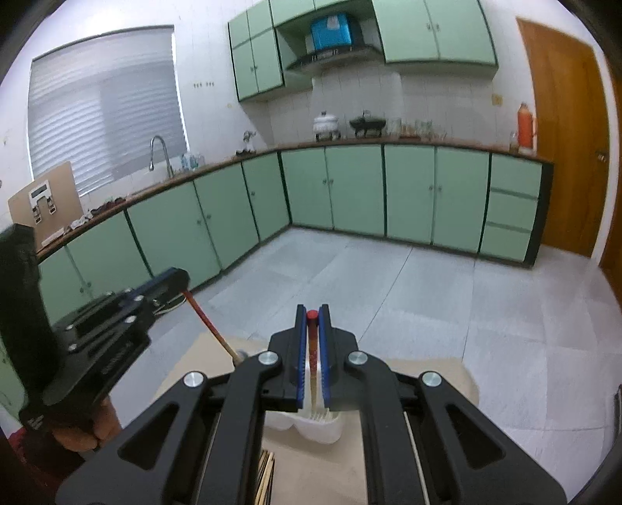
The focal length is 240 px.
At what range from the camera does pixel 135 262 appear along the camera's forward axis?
1.162 meters

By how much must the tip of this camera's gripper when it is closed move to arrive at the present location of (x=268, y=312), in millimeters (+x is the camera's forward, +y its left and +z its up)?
(1180, 247, -292)

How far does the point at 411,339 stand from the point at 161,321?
4.916 ft

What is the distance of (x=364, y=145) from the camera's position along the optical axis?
1524mm

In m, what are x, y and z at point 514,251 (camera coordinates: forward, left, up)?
(1.204, -1.388, 0.024)

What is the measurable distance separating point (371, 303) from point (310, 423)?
109.4 cm

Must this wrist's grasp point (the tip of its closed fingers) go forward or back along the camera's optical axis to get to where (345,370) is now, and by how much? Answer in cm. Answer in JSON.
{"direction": "back", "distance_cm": 5.1}

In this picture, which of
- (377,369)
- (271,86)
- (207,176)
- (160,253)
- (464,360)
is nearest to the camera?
(377,369)

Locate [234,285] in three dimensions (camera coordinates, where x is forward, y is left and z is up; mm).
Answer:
(1597, 539, -214)

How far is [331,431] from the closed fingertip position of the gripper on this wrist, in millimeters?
225

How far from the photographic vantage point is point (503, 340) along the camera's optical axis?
825 mm

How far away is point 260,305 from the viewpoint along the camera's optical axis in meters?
1.378

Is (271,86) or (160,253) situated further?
(271,86)

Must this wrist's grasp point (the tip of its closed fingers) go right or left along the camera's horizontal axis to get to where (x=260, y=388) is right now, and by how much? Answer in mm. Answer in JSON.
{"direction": "left", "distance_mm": 18}

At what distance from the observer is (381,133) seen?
5.547 ft

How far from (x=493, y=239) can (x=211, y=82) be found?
274.1cm

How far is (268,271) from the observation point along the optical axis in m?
1.702

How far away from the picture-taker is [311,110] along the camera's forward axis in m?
2.128

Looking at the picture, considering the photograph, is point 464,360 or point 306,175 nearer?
point 464,360

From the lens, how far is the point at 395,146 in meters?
1.409

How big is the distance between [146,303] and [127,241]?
4.541ft

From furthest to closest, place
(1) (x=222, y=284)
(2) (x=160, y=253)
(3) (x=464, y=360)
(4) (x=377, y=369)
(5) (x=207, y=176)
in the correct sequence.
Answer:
(1) (x=222, y=284) > (5) (x=207, y=176) > (2) (x=160, y=253) > (3) (x=464, y=360) > (4) (x=377, y=369)

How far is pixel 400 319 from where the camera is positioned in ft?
3.682

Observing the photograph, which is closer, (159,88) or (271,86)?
(159,88)

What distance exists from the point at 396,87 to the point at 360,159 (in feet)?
2.718

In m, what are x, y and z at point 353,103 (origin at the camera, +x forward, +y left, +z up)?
(1.866, -0.382, 1.392)

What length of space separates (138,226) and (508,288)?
2279 millimetres
